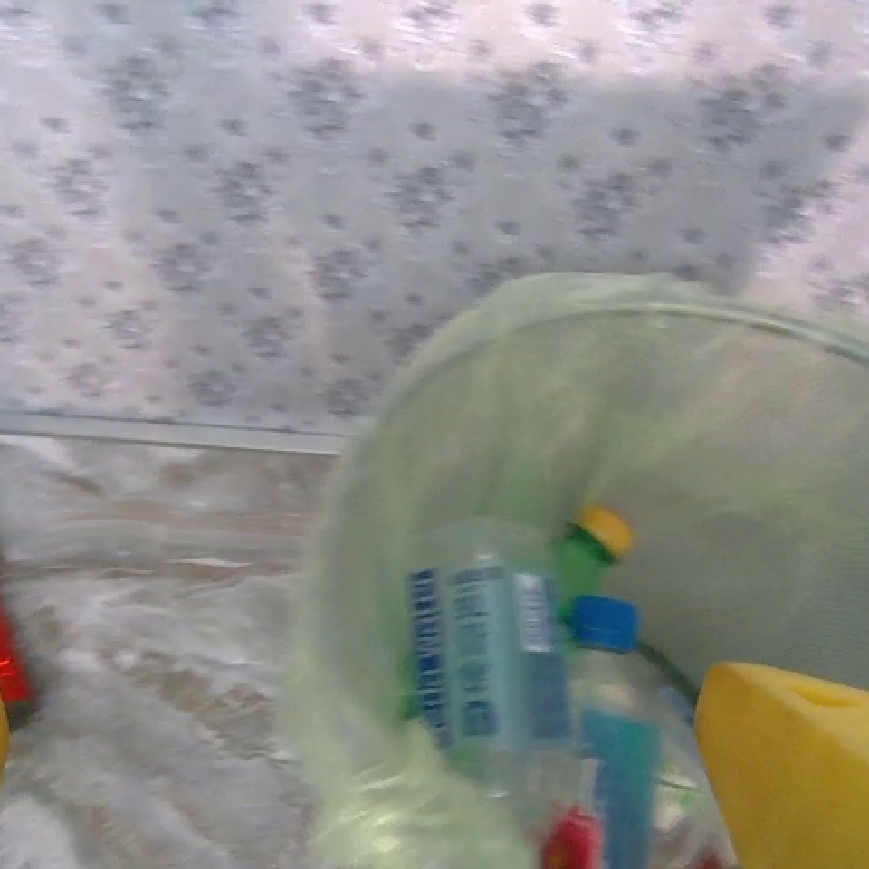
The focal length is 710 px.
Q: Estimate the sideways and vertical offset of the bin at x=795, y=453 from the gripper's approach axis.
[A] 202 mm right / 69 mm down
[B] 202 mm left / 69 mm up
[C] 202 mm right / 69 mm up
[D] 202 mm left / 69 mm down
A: [A]
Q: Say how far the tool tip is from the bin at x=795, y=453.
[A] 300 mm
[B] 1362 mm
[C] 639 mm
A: [A]
